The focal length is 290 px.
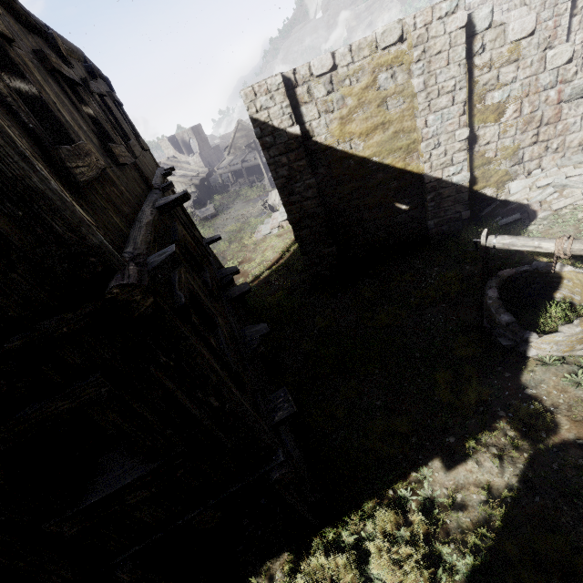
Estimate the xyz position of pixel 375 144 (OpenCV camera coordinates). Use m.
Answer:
(2.67, -4.66, 9.23)

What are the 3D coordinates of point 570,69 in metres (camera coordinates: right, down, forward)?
(7.60, -6.03, 7.93)

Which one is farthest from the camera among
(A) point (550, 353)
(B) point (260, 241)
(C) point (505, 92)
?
(B) point (260, 241)

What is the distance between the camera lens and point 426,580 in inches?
145

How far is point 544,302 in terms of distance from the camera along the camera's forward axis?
6.11 metres

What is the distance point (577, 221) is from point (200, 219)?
2746 centimetres

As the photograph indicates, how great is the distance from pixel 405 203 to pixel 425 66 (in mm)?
3863

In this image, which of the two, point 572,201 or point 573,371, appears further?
point 572,201

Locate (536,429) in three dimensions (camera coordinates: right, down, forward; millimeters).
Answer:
(3832, 2162, 4566)

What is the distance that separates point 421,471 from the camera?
16.0 feet

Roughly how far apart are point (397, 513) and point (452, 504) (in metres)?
0.82

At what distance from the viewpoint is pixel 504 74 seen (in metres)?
8.05

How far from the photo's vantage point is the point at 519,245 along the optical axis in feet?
17.4

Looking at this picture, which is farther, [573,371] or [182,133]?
[182,133]

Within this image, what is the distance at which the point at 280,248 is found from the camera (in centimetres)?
1809

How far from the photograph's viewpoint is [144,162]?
705 centimetres

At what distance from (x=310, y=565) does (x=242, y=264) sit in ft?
53.5

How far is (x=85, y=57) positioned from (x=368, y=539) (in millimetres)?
10612

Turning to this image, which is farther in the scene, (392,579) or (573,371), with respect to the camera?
(573,371)

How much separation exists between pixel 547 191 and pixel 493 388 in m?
7.03

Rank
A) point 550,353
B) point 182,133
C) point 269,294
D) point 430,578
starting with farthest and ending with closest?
1. point 182,133
2. point 269,294
3. point 550,353
4. point 430,578

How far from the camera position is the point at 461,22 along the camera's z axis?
722 cm

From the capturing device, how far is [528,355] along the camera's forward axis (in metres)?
5.49
